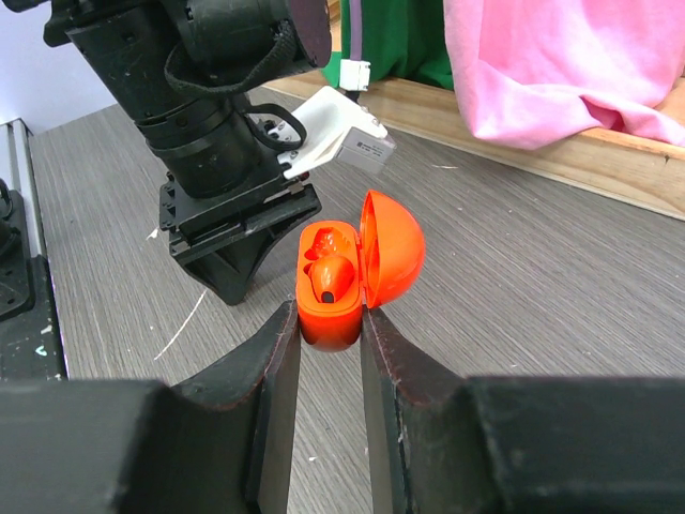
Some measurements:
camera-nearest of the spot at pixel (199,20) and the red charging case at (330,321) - The red charging case at (330,321)
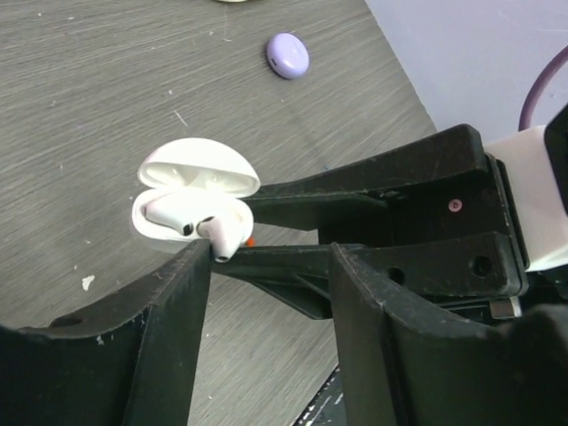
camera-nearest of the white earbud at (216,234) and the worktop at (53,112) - The white earbud
